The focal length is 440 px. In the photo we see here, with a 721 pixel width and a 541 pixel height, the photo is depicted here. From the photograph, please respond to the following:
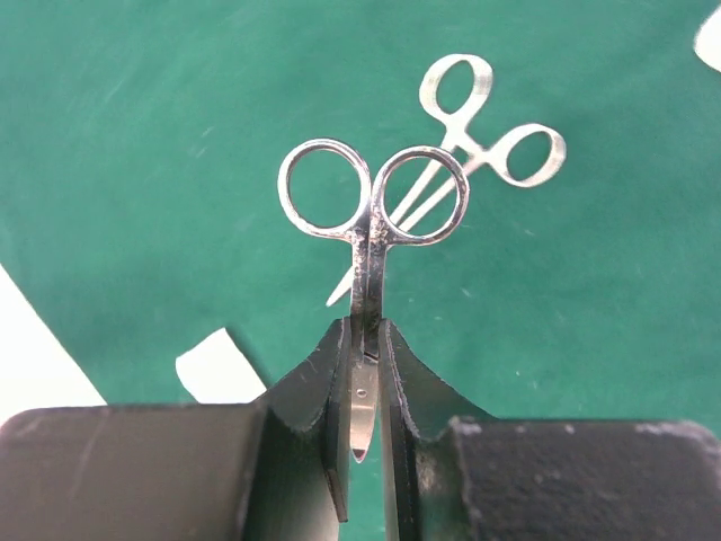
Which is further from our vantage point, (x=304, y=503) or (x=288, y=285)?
(x=288, y=285)

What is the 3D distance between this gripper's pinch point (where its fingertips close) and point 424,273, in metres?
0.086

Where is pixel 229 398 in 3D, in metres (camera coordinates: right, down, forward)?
(-0.092, 0.079, 0.288)

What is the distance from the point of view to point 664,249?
7.65 inches

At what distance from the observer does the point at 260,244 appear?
24.7cm

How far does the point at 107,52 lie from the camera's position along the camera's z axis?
233mm

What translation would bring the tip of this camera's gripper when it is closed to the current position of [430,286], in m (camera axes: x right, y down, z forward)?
(0.033, -0.013, 0.079)

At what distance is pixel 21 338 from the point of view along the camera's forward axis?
12.97 inches

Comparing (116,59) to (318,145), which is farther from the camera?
(116,59)

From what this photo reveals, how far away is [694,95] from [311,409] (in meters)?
0.193

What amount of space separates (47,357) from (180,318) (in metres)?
0.136

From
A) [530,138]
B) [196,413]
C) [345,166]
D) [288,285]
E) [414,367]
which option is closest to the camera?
[196,413]

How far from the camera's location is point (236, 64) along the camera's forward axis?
21.7 centimetres

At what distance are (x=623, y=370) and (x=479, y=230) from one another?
0.329ft

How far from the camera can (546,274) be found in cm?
21.1

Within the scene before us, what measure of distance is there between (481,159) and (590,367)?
0.387 ft

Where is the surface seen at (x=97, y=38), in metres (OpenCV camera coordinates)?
(-0.144, -0.127, 0.232)

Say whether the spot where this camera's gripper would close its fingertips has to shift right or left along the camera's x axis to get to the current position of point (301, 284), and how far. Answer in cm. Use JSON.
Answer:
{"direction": "left", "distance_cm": 3.7}

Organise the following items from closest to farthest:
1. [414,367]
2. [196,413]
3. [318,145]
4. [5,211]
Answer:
[196,413], [414,367], [318,145], [5,211]

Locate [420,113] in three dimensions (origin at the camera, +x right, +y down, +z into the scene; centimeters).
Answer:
(2.3, -7.5, 20.2)

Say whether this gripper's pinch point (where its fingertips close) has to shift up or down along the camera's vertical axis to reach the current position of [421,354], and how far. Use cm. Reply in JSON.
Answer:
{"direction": "down", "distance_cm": 2.4}

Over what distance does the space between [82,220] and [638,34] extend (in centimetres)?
30.9

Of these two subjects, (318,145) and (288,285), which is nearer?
(318,145)

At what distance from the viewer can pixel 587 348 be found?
218mm

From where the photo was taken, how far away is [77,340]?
31.2 cm

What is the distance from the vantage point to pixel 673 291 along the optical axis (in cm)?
19.9

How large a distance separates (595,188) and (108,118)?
0.256 metres
